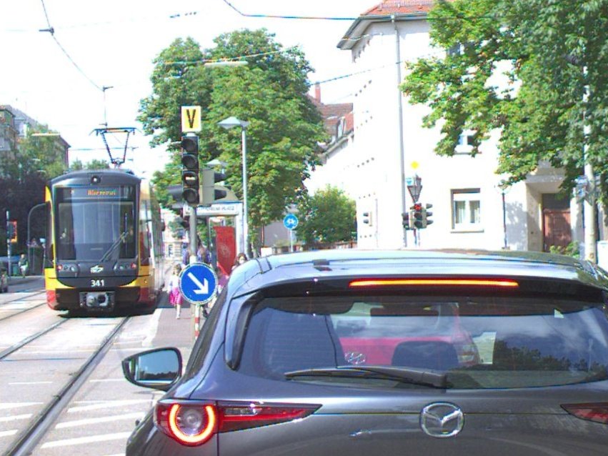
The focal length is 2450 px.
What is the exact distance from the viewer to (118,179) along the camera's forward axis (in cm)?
5769

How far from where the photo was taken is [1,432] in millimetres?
20292

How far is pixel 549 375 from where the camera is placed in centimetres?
719

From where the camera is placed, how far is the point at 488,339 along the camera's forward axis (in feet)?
28.6

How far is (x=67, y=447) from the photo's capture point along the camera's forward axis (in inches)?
738

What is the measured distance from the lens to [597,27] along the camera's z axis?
47.2 meters

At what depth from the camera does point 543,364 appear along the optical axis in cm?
692

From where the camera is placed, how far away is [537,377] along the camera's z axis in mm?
7268
